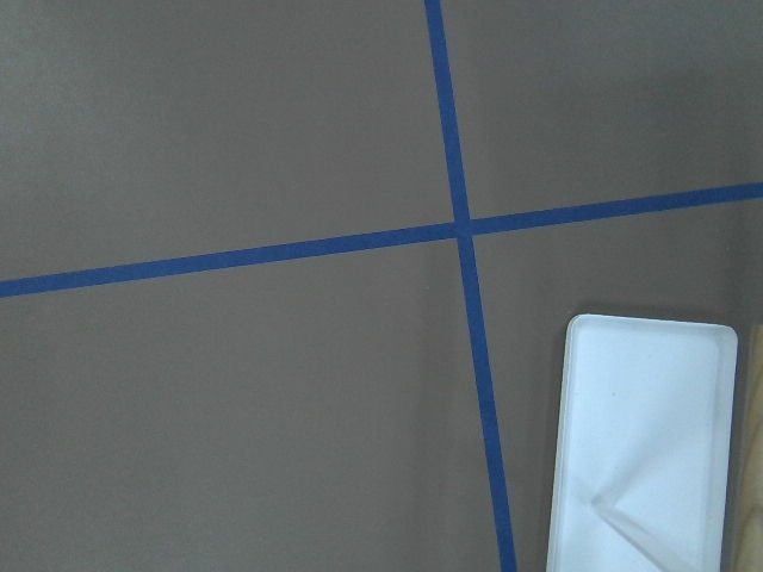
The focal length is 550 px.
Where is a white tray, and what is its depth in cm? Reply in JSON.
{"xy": [647, 387], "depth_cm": 35.1}
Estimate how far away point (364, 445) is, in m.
0.35
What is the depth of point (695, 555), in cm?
34.9
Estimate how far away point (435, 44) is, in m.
0.36
